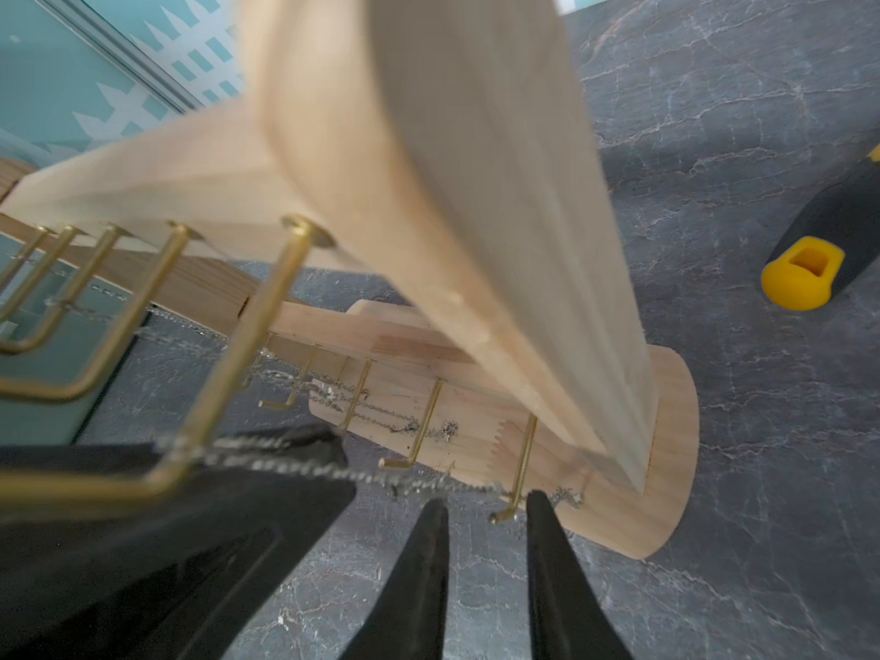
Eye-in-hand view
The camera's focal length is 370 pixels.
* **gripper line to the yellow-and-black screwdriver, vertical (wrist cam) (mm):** up 52
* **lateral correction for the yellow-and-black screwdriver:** right
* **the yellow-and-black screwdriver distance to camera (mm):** 153
